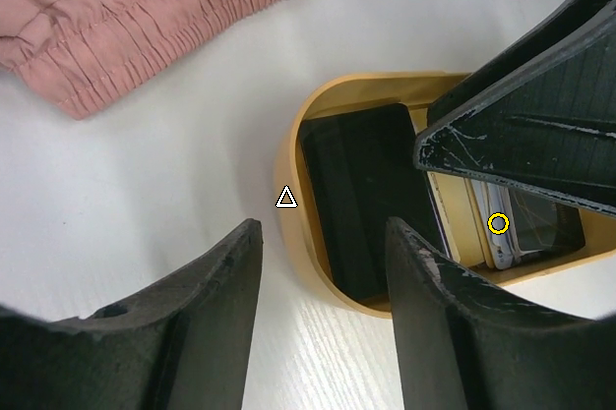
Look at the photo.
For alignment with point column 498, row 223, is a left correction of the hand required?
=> No
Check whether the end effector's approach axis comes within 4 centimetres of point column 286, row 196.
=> Yes
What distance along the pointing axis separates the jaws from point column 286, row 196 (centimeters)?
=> 2.3 centimetres
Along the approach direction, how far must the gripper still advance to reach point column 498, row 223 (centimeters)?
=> 3.7 centimetres
